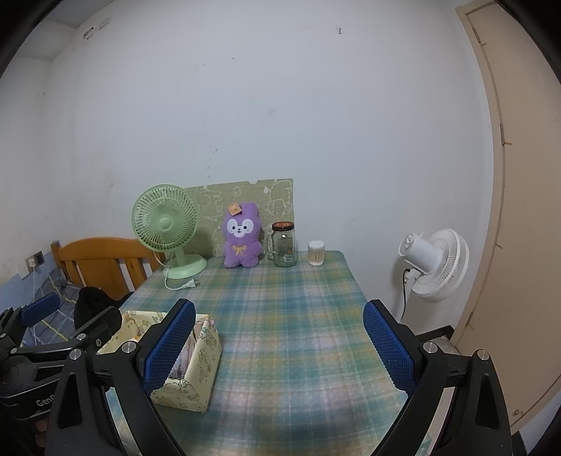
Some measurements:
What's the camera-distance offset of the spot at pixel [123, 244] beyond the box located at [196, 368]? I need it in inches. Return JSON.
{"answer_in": 21.3}

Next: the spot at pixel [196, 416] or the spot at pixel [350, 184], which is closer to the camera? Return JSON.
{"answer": "spot at pixel [196, 416]"}

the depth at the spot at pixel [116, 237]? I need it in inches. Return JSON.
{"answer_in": 31.7}

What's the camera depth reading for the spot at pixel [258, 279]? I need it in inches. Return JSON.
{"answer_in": 25.9}

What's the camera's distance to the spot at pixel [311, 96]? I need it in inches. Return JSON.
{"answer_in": 24.8}

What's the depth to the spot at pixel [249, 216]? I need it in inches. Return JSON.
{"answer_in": 28.9}

